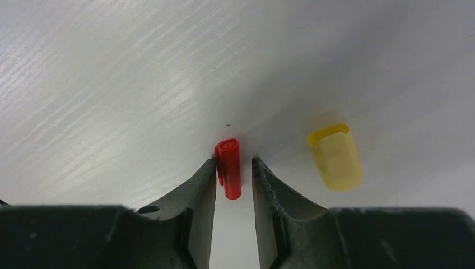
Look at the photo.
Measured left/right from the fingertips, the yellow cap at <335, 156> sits fifty-four millimetres to the right.
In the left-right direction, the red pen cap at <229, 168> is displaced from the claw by two millimetres to the left.
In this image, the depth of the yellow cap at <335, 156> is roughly one hundred twenty-six millimetres.
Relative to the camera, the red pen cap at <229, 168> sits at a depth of one hundred forty-three millimetres.
